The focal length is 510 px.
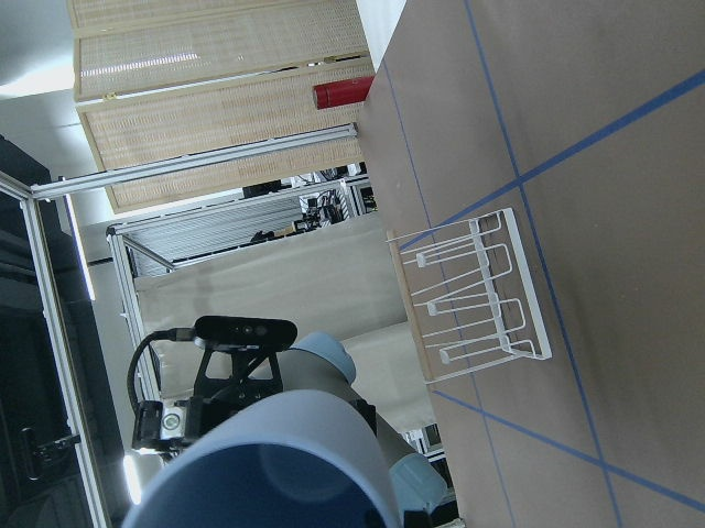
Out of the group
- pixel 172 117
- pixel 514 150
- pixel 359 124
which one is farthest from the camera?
pixel 172 117

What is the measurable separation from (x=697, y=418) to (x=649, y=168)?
0.245 m

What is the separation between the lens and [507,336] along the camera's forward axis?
33.00 inches

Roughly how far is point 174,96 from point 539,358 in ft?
4.773

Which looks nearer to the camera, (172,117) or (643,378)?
(643,378)

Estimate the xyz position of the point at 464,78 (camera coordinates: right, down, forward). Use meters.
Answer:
(0.171, -0.282, 0.780)

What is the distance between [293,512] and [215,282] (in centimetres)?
162.7

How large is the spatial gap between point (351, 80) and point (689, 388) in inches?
43.35

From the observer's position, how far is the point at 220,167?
5.752 ft

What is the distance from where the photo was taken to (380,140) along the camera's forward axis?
126.7 cm

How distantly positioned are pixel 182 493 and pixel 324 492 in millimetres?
76

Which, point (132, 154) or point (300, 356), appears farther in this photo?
point (132, 154)

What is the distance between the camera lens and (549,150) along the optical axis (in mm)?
618

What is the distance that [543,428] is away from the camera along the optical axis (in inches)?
31.20

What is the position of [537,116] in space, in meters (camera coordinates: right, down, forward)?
(0.226, -0.180, 0.623)

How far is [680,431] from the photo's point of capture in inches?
20.27

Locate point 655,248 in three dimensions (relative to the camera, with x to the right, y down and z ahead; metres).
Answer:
(0.292, -0.014, 0.489)

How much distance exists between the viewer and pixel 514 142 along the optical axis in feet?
2.254

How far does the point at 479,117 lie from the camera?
2.504 ft

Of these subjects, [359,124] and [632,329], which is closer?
[632,329]

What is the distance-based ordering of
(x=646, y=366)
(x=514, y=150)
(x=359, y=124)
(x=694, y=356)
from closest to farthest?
(x=694, y=356)
(x=646, y=366)
(x=514, y=150)
(x=359, y=124)

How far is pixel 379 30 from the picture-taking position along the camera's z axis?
4.213 ft

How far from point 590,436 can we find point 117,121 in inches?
63.83
